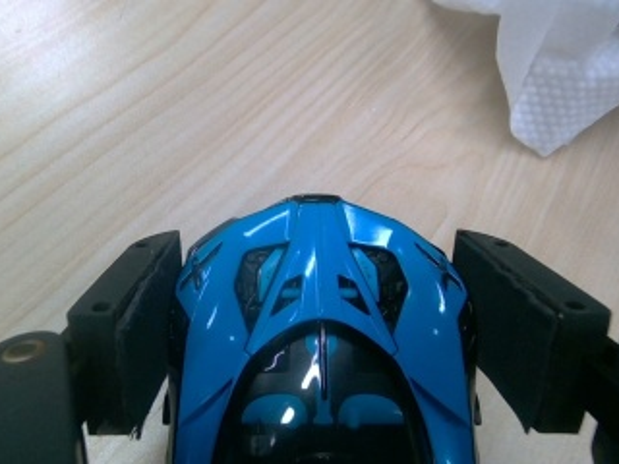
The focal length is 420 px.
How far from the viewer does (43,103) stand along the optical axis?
15.6 cm

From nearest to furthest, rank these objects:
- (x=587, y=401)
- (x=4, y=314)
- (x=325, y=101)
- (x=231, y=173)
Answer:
(x=587, y=401), (x=4, y=314), (x=231, y=173), (x=325, y=101)

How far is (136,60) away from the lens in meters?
0.17

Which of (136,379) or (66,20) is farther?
(66,20)

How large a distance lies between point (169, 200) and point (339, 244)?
8.5cm

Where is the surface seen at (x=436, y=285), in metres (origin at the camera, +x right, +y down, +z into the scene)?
(0.025, 0.010, 0.084)

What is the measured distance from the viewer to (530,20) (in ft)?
0.51

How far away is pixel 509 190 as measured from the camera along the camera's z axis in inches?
6.78

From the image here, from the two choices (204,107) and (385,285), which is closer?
(385,285)

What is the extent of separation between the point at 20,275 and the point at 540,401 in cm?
14.4

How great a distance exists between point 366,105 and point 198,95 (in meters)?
0.07

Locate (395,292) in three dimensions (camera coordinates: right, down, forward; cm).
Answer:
(1.6, 1.2, 8.2)

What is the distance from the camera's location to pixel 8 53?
0.16 m

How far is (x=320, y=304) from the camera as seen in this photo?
0.08 metres

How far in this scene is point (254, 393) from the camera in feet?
0.24

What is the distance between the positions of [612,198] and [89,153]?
0.21 metres

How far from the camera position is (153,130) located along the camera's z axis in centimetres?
15.9

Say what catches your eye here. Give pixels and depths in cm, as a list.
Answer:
- blue toy car [322,319]: 7.7 cm
